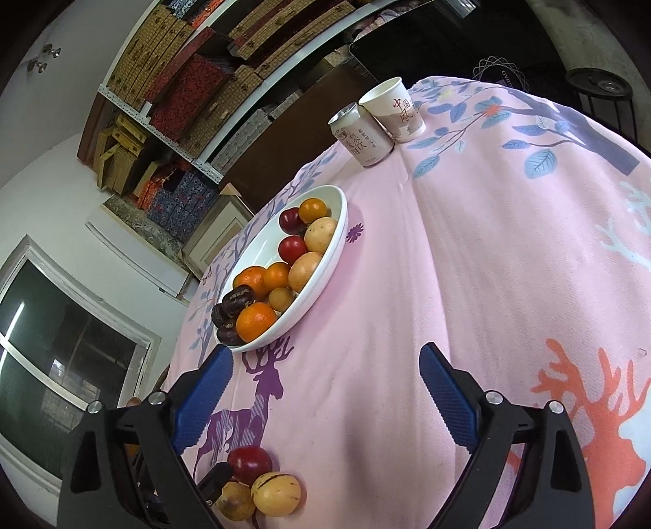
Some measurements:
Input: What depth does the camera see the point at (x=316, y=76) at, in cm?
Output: 88.5
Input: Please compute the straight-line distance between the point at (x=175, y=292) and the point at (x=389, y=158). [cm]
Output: 153.3
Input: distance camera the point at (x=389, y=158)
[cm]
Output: 32.4
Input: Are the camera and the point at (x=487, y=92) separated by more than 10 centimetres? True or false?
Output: True
